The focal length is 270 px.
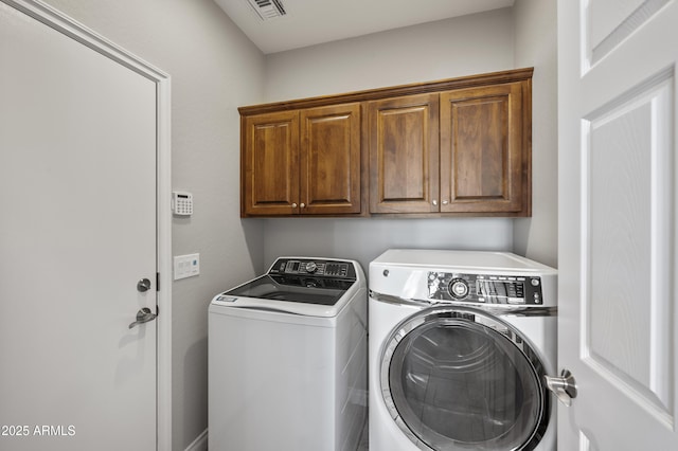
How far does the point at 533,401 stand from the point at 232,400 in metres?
1.37

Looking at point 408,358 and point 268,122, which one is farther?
point 268,122

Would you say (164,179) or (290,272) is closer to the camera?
(164,179)

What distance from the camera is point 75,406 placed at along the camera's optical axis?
1059 millimetres

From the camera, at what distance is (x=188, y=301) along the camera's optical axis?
5.09 feet

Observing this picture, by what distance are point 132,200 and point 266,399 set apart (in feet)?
3.81

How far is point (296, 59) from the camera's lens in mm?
2266

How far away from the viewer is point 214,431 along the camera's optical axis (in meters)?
1.44

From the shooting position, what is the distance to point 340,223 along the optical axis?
218cm

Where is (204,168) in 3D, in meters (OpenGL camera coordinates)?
(-0.83, 0.35, -1.67)

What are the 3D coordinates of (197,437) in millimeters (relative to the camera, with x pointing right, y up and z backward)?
(-853, -1281, -1619)

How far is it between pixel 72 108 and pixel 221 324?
3.69ft

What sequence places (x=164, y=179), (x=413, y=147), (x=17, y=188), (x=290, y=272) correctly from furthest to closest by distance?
1. (x=290, y=272)
2. (x=413, y=147)
3. (x=164, y=179)
4. (x=17, y=188)

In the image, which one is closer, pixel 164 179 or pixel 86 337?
pixel 86 337

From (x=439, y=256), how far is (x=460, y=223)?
1.67 ft

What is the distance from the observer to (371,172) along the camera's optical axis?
1745 mm

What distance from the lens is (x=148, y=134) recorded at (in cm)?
133

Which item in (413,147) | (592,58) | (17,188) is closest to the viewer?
(592,58)

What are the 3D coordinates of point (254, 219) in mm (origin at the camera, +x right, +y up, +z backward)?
(-700, 48, -2230)

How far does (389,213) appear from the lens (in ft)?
5.67

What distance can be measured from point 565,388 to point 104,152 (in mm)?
1832

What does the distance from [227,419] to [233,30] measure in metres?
2.49

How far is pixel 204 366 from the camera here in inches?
66.1
